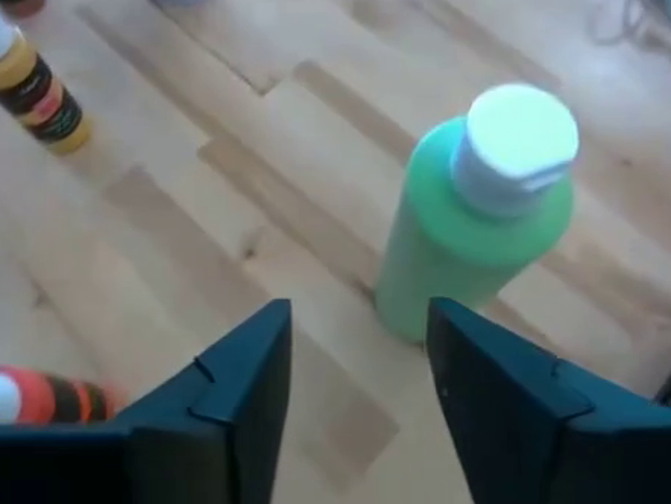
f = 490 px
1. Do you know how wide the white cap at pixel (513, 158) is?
I'd say 2.6 cm.
